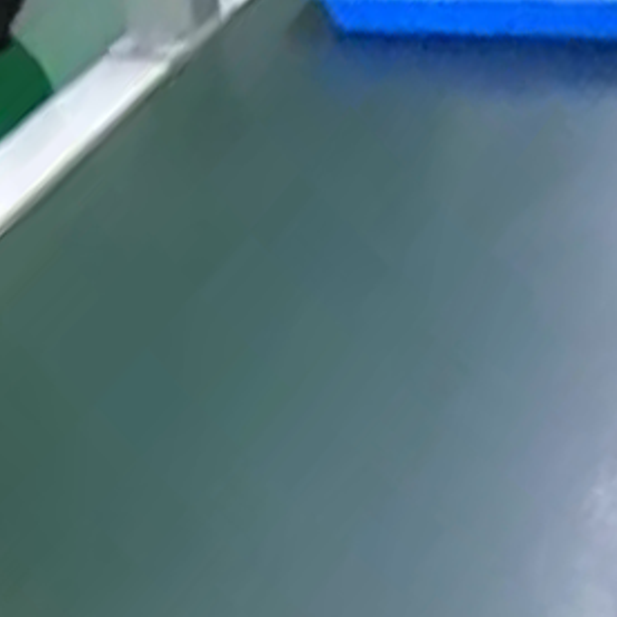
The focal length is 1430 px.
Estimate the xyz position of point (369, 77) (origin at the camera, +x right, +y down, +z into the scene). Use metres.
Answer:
(0.035, -0.131, 0.825)

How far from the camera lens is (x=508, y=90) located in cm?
78.6

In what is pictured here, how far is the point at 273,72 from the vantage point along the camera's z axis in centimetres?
83.9

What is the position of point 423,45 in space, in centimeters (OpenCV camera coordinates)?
(6.4, -14.5, 80.3)

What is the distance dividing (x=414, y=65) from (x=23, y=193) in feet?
0.949

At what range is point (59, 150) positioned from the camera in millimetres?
652

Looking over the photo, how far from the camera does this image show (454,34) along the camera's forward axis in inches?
31.06

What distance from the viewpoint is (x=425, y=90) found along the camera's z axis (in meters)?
0.813

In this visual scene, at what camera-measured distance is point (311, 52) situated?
2.722ft

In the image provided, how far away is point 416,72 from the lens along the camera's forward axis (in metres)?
0.811

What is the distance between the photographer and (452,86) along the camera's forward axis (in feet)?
2.635

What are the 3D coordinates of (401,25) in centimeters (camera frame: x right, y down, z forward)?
(5.2, -15.6, 80.5)

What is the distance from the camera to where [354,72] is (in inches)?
32.56
